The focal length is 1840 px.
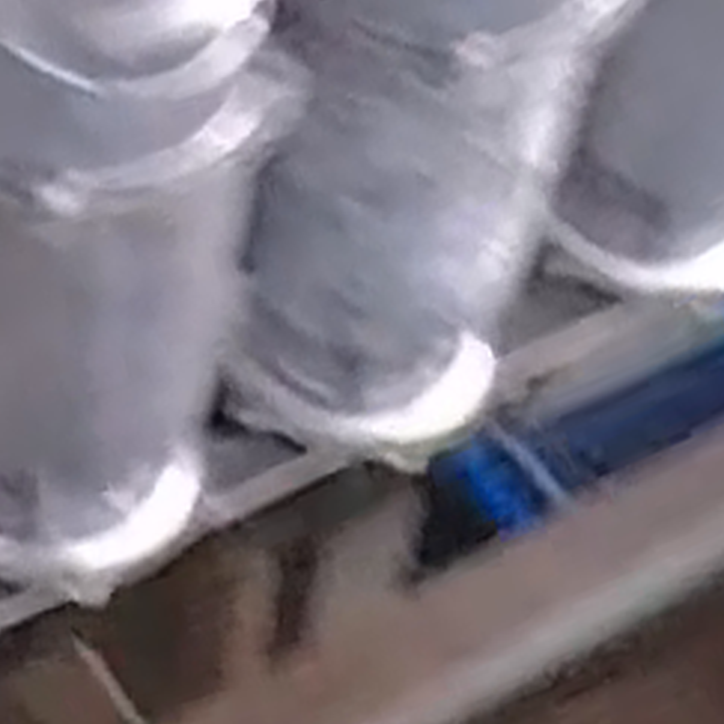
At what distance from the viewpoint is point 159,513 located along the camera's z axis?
76.1cm

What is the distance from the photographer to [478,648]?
764 mm

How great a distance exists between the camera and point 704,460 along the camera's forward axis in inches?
32.52

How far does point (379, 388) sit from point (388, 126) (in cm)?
17.0

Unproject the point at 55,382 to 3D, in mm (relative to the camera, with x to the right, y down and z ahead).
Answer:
(-110, 8, 659)

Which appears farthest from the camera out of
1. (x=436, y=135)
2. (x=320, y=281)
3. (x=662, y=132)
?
(x=662, y=132)

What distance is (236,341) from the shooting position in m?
0.819

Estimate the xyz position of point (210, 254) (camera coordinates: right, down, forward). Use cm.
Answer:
(-5.3, -3.7, 64.0)

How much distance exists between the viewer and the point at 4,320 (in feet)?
2.093

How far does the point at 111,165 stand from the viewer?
58.3 cm

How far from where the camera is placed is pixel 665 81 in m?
0.857

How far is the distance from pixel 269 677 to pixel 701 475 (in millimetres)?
222

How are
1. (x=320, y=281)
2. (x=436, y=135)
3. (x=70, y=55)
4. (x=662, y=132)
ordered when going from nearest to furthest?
(x=70, y=55)
(x=436, y=135)
(x=320, y=281)
(x=662, y=132)

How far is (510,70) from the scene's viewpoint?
66.0cm

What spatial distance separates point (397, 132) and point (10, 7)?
18.5cm

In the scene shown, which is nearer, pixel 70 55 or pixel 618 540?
pixel 70 55

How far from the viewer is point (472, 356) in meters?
0.846

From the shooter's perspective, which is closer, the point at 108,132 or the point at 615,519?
the point at 108,132

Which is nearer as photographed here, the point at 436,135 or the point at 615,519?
the point at 436,135

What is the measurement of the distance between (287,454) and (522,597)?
12.2 centimetres

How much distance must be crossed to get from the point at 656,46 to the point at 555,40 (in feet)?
0.635

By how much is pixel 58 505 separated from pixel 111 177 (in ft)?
0.658

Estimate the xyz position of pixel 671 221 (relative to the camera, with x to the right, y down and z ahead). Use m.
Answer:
(0.149, -0.068, 0.907)
